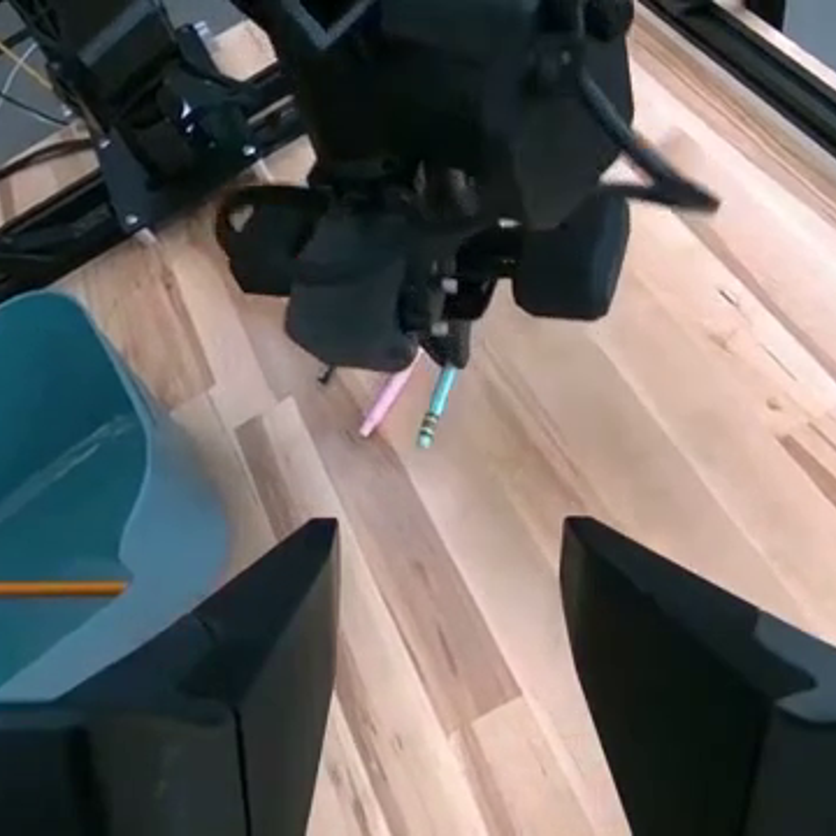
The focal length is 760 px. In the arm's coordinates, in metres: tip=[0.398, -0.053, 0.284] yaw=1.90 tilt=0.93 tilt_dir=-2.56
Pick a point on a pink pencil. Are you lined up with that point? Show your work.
Pink pencil: at (382, 407)
Spot straight below the gripper: (608, 762)
Error right in the picture ~ -0.107 m
Error up in the picture ~ 0.204 m
Picture right, in the arm's axes = (cos(yaw), sin(yaw)) = (cos(1.90), sin(1.90)) = (-0.323, 0.946)
Picture up, in the arm's axes = (-sin(yaw), cos(yaw)) = (-0.946, -0.323)
Move = error right * picture right + error up * picture up = -0.107 * (-0.323, 0.946) + 0.204 * (-0.946, -0.323) = (-0.158, -0.167) m
Goal = tip + move = (0.398, -0.053) + (-0.158, -0.167) = (0.240, -0.220) m
Length of the move = sqrt((-0.158)**2 + (-0.167)**2) = 0.230 m
Lined up (within 0.02 m)? 0.230 >= 0.02, so no
